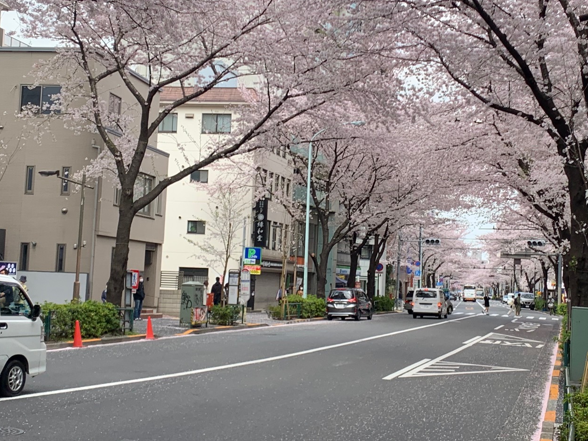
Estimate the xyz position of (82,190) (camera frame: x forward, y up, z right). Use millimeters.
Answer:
(33756, 1192, -8418)

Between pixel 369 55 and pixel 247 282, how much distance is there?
2121 cm

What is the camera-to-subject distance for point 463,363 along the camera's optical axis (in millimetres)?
20105

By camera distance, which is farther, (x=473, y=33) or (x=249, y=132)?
(x=249, y=132)

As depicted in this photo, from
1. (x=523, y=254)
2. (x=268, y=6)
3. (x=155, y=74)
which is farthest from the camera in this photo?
(x=523, y=254)

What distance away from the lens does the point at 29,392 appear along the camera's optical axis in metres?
13.2

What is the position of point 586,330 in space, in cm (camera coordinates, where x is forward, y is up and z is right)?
(1496, -202, 535)

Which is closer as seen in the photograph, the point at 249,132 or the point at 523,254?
the point at 249,132

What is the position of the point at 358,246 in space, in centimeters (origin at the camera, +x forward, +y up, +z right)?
(5472, -170, 429)

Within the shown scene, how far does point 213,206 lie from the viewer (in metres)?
56.6

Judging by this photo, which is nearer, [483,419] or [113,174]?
[483,419]

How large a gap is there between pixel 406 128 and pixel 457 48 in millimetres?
25898

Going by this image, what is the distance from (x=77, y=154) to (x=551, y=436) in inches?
1229

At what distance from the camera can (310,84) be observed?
2613 cm

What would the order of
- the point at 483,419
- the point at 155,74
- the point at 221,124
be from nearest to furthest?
the point at 483,419 → the point at 155,74 → the point at 221,124

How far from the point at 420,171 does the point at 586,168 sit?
86.4ft

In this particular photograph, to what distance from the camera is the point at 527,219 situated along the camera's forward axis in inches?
1758

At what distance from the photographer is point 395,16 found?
17456 millimetres

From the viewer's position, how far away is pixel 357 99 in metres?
25.7

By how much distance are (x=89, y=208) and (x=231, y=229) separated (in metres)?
12.4

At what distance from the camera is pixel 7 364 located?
1289 cm

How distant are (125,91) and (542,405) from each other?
32.7m

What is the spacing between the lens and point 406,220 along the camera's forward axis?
2257 inches
